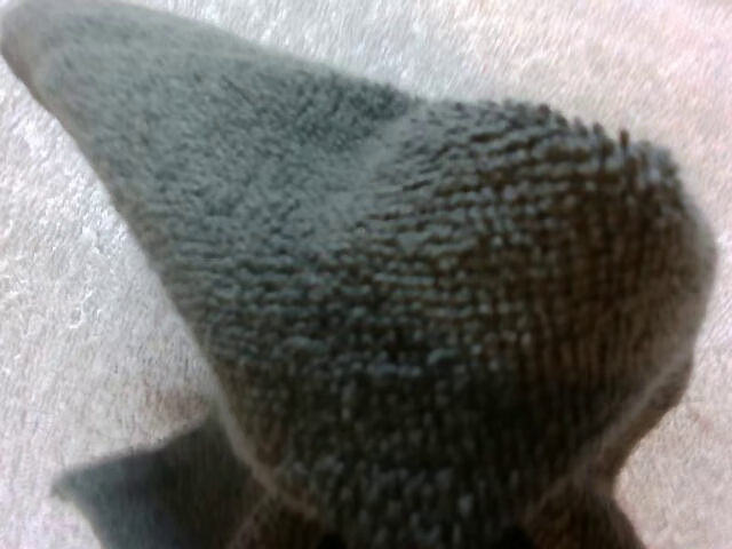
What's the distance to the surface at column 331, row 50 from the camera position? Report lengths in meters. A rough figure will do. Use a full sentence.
Along the camera's viewing axis, the surface at column 331, row 50 is 0.25 m out.
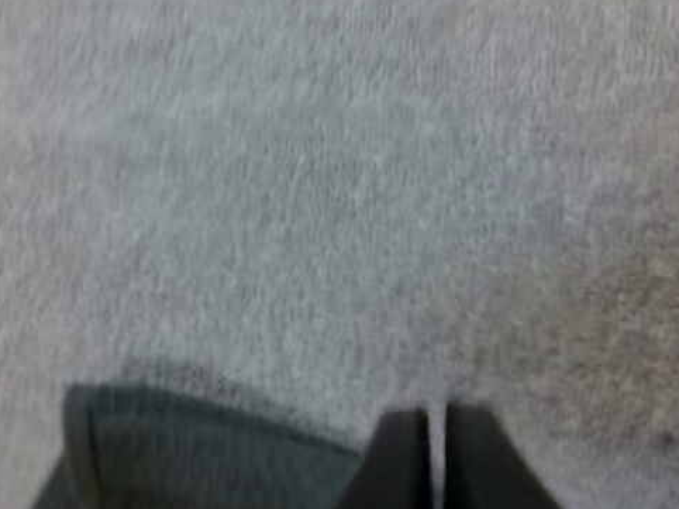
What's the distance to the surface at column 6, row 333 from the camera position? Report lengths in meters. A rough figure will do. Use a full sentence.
Along the camera's viewing axis, the surface at column 6, row 333 is 0.33 m out.
